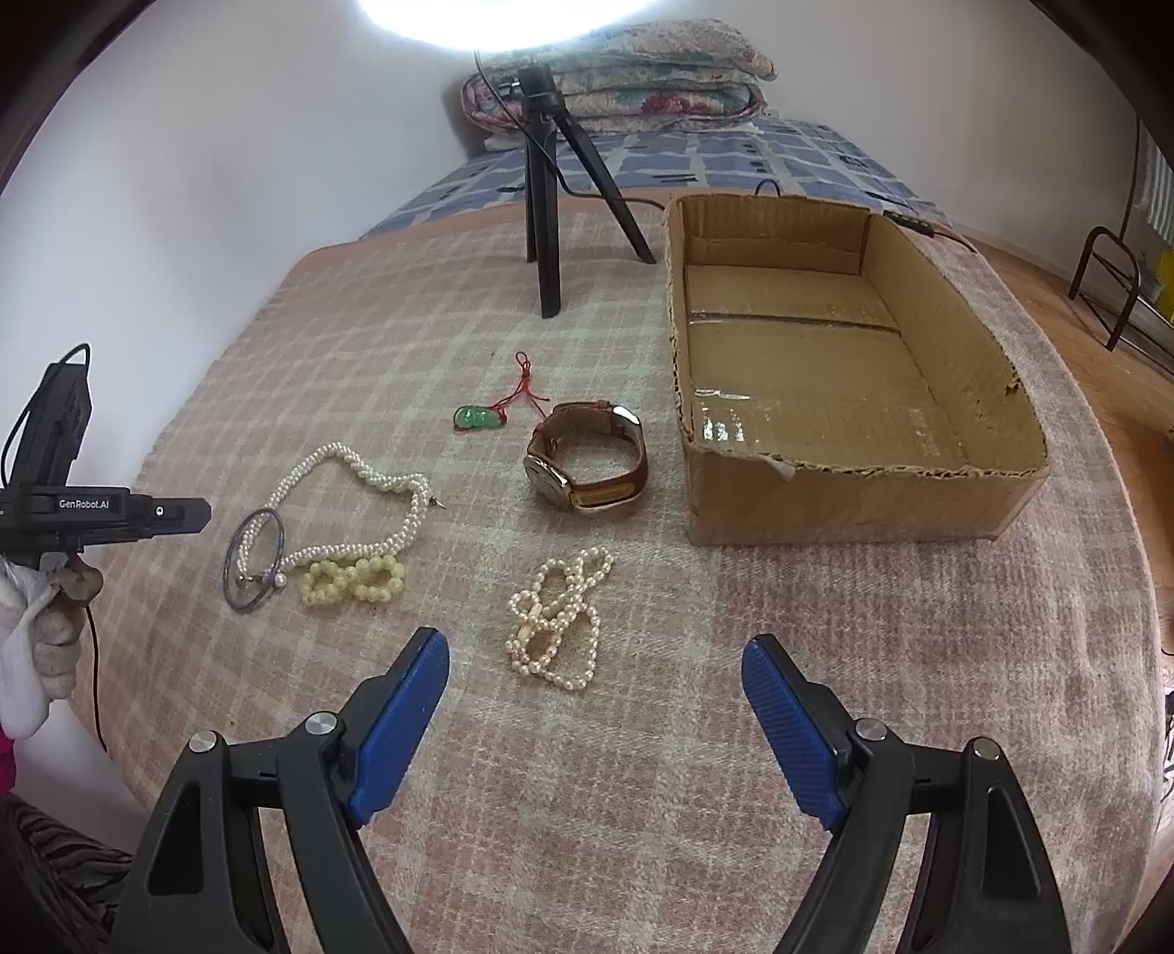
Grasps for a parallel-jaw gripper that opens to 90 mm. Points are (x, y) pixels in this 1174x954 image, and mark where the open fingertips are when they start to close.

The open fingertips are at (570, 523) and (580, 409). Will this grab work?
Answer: Yes

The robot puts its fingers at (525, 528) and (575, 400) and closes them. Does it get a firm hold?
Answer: Yes

